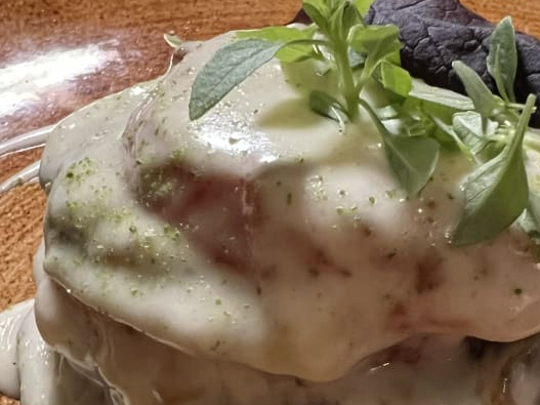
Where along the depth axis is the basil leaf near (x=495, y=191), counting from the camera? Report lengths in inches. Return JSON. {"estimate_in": 8.1}
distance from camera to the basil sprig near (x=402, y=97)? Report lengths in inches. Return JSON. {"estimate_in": 8.6}
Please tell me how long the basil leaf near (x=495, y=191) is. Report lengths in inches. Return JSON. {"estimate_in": 0.8}
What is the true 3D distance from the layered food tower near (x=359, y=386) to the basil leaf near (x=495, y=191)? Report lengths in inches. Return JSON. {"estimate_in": 1.4}
